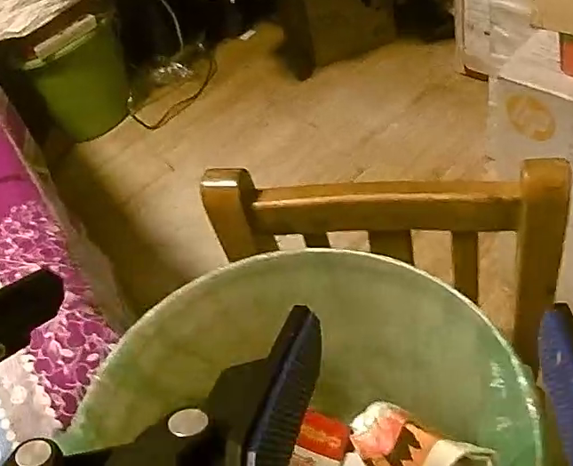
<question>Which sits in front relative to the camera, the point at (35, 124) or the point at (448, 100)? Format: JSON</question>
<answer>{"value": "point at (448, 100)"}</answer>
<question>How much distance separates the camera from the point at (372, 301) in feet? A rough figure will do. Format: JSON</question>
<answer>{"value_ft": 1}</answer>
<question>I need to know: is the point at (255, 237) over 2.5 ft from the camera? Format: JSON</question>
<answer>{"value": false}</answer>
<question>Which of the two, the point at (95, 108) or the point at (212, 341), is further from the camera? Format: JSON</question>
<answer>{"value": "point at (95, 108)"}</answer>
